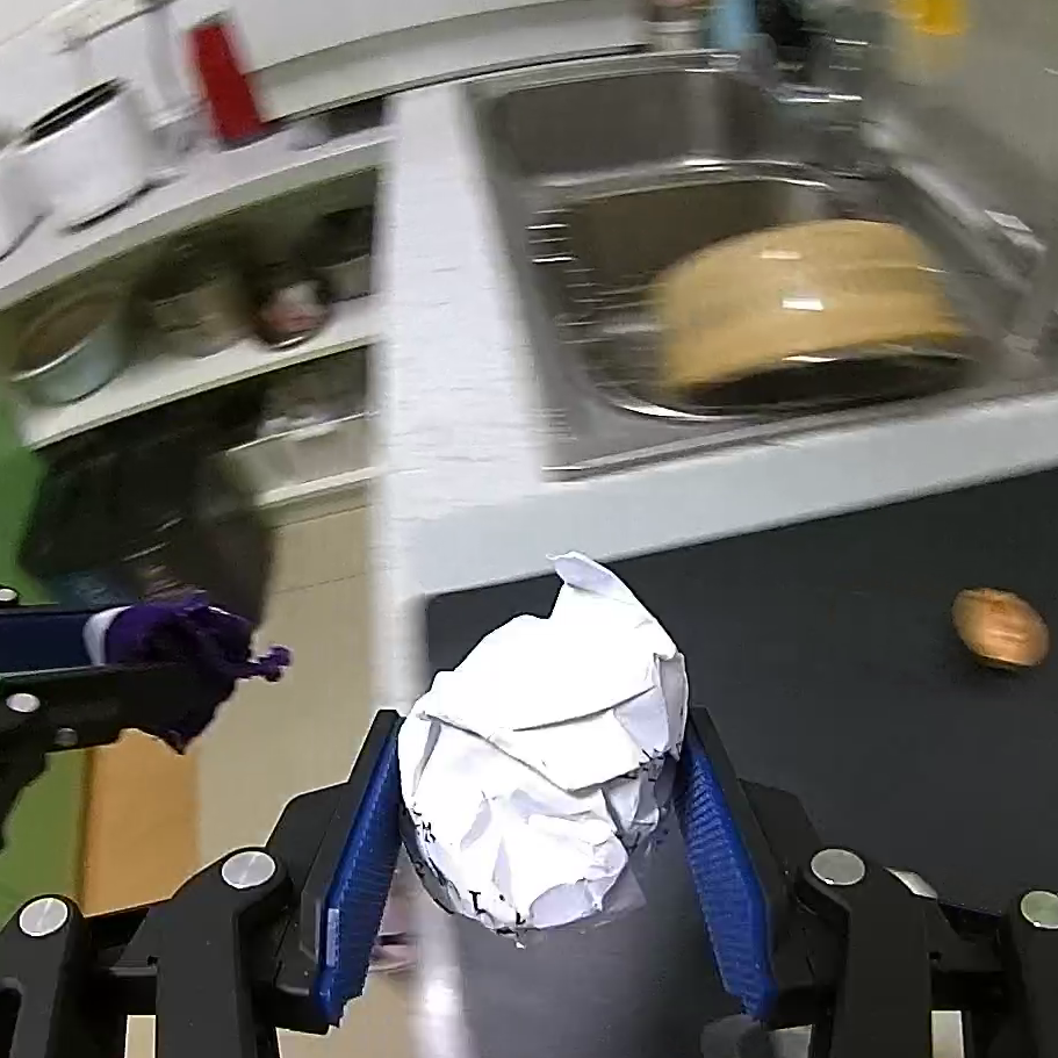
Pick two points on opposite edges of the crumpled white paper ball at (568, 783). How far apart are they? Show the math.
Real size ≈ 4.1 cm
Edges: (457, 666), (633, 851)
Apparent size = sqrt((633 - 457)^2 + (851 - 666)^2) = 255 px
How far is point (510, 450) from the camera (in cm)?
38.5
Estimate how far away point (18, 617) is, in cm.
15.5
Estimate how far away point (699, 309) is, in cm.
37.9
